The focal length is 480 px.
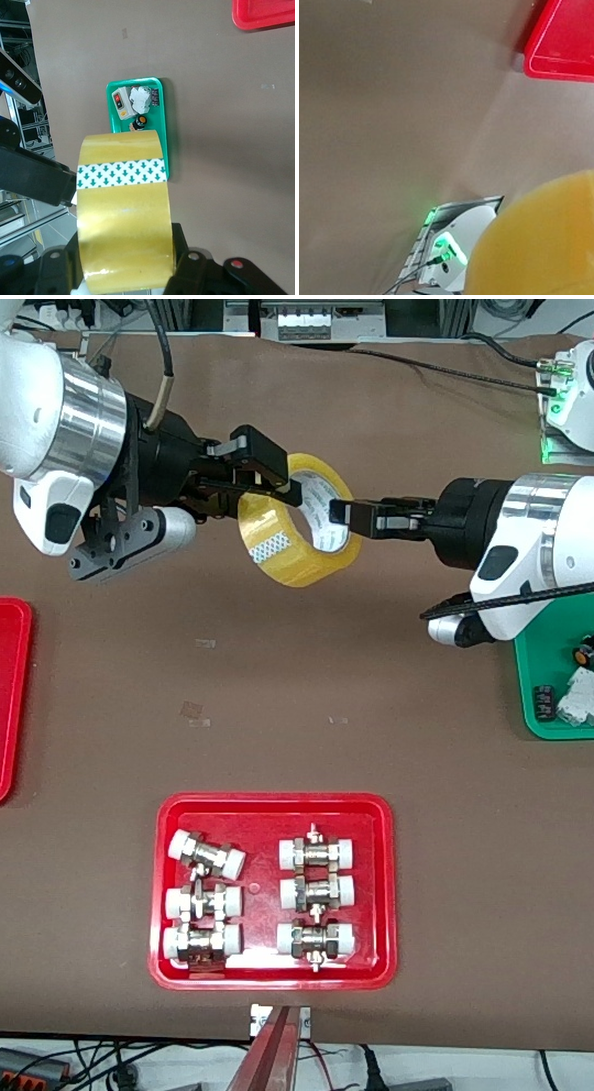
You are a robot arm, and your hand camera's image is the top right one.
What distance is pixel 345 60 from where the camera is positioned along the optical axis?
613 millimetres

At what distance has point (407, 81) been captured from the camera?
2.267 feet

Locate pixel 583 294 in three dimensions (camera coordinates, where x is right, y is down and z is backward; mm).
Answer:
(31, 34, -105)

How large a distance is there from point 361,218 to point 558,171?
530 mm

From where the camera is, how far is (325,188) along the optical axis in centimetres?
73.6

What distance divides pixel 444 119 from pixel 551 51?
22.6 centimetres

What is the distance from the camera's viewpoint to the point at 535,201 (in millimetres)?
138

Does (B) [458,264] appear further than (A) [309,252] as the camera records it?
Yes

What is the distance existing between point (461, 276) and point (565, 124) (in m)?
0.389

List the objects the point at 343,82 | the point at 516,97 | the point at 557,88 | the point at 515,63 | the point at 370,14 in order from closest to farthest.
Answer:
the point at 370,14, the point at 343,82, the point at 515,63, the point at 516,97, the point at 557,88

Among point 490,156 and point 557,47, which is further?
point 490,156

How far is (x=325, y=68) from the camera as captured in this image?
1.984 feet

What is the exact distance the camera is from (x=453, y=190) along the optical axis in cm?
93.7

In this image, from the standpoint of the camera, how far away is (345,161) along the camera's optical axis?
724 mm

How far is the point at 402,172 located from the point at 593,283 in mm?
717

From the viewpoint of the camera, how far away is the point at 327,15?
56.4cm

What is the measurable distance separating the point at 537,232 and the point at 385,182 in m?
0.691

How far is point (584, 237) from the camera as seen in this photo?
115 mm

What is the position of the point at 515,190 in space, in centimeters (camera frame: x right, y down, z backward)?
(15.7, 9.8, -108.5)

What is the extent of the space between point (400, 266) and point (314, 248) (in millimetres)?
244

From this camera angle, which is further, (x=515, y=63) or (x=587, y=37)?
(x=587, y=37)

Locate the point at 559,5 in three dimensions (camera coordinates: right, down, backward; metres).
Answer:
(0.182, -0.226, -0.773)

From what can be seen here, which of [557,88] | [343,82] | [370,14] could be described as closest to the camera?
[370,14]
